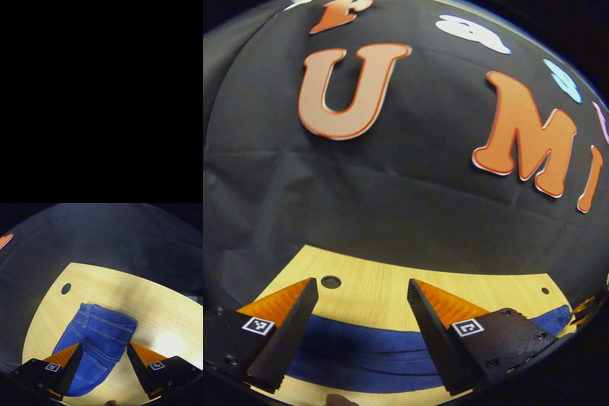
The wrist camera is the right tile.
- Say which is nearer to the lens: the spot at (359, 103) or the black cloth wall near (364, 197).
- The spot at (359, 103).
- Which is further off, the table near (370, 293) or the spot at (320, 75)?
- I think the table near (370, 293).
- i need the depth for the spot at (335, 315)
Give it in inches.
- 12.8 in.
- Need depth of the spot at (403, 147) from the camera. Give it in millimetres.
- 397 mm or so.
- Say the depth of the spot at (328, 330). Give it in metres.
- 0.275 m.
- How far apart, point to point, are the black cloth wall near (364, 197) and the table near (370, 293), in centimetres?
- It comes to 30.8 cm.
